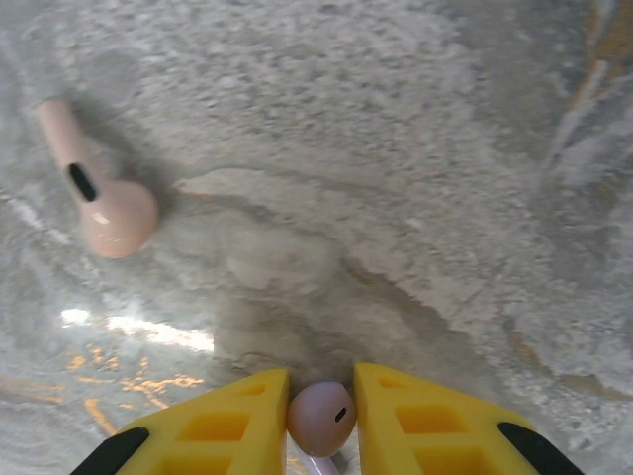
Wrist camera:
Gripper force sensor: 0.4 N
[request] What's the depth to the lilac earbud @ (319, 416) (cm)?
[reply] Depth: 9 centimetres.
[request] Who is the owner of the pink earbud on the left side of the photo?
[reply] The photo does not show who owns the earbud, so I cannot tell.
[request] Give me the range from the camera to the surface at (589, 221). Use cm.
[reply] 8 centimetres from the camera.
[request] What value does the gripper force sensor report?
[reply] 0.4 N.
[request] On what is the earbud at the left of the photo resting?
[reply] On a grey, marbled surface.
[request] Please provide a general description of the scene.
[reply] Two pale earbuds are visible on a grey, marbled surface with brownish veins. One lies freely on the left, while the other is positioned between the yellow jaws of a gripper at the bottom. A bright reflection is visible on the surface at the lower left.
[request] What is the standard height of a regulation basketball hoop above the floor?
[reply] 10 feet (about 3.05 metres).
